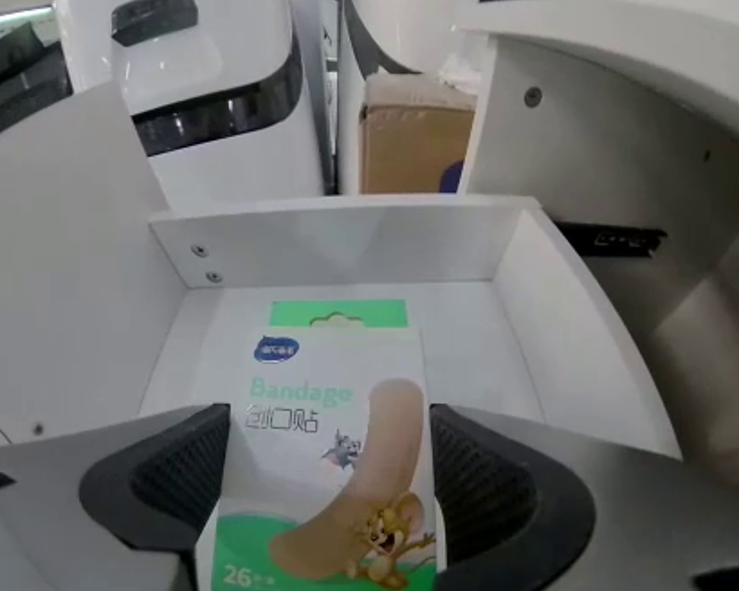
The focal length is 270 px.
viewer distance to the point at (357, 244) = 19.7 centimetres
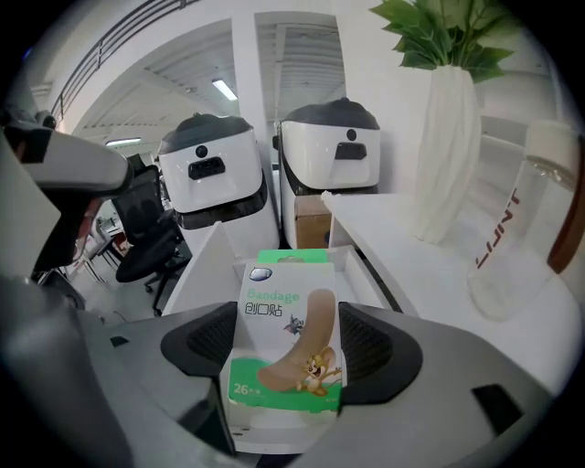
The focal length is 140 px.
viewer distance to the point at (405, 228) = 16.7 centimetres
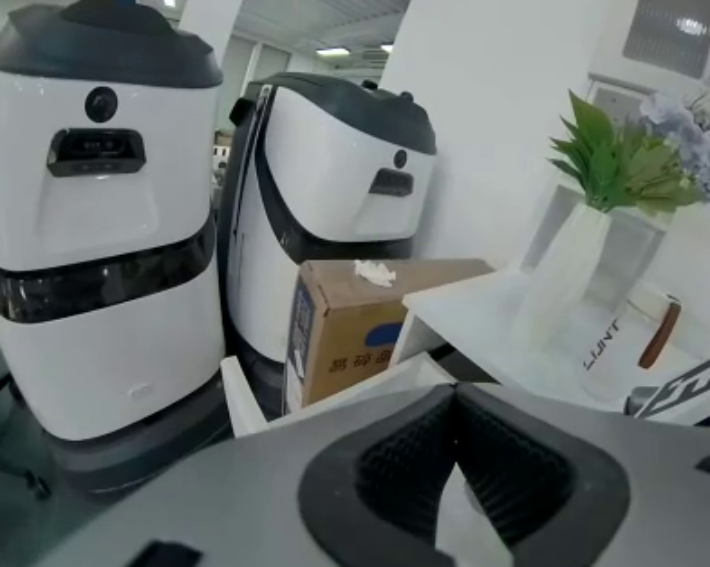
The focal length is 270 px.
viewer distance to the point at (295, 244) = 71.9 centimetres
